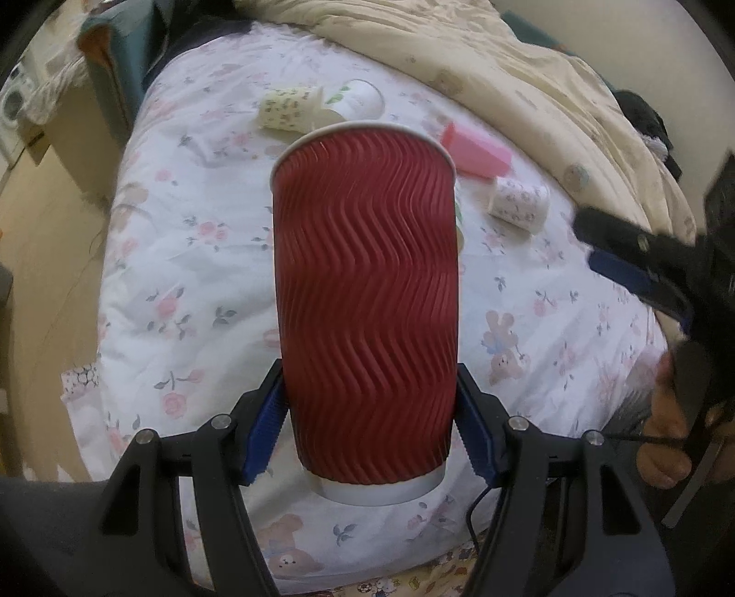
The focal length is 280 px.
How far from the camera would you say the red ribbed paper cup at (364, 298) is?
8.1 cm

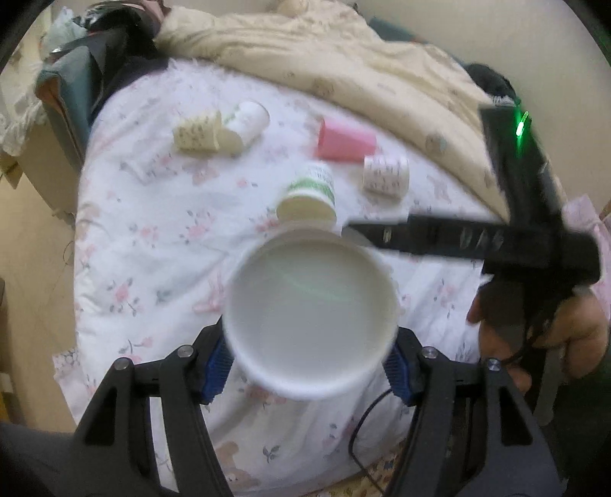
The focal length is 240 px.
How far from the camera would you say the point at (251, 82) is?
48.9 cm

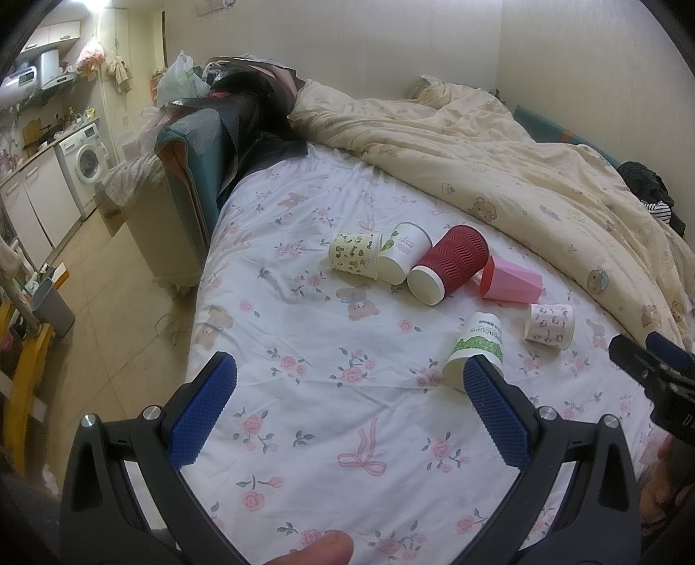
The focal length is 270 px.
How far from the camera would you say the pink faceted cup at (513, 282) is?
35.2 cm

